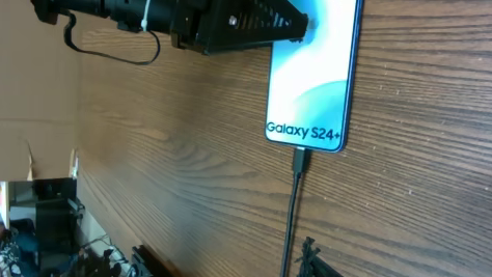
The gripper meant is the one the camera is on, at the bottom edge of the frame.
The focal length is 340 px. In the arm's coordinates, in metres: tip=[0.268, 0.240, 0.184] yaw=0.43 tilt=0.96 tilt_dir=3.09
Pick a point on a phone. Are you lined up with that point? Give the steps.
Phone: pixel (311, 66)
Spot straight below the gripper: (446, 196)
Gap right in the image ≈ -0.097 m
Gap up in the image ≈ 0.096 m
Image right, in the arm's axes = (cos(yaw), sin(yaw)) = (cos(0.43), sin(0.43)) = (0.909, 0.417)
Image up, in the arm's axes = (-sin(yaw), cos(yaw)) = (-0.417, 0.909)
Move = gap right × image right + gap up × image up = -0.097 × (0.909, 0.417) + 0.096 × (-0.417, 0.909) = (-0.128, 0.047) m
Goal = tip + move = (0.268, 0.240) + (-0.128, 0.047) = (0.140, 0.287) m
Length of the move = √((-0.128)² + 0.047²) = 0.136 m
Lined up (within 0.02 m)? 0.136 ≥ 0.02, so no
